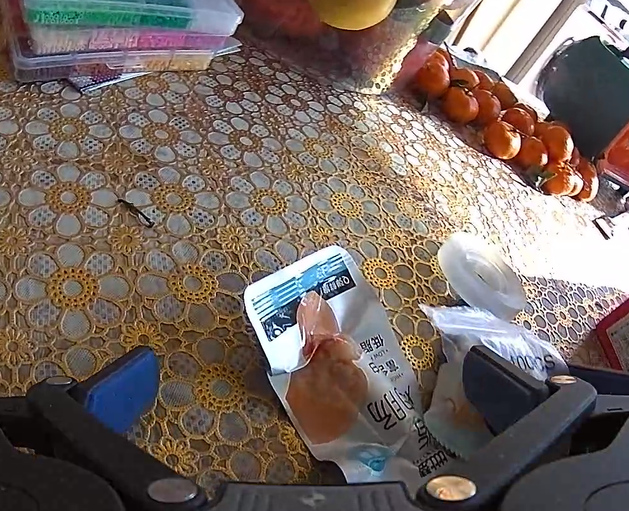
the surface at (106, 129) depth ... 215 mm
the surface at (500, 395) depth (from camera) ... 109 mm
the surface at (504, 449) depth (from camera) ... 68 mm
point-to-point distance the surface at (309, 46)–the surface at (240, 474) ... 299 mm
farther from lens, the surface at (332, 228) or the surface at (309, 46) ... the surface at (309, 46)
the surface at (240, 474) z distance from camera ... 147 mm
the surface at (587, 237) distance from viewpoint ... 398 mm
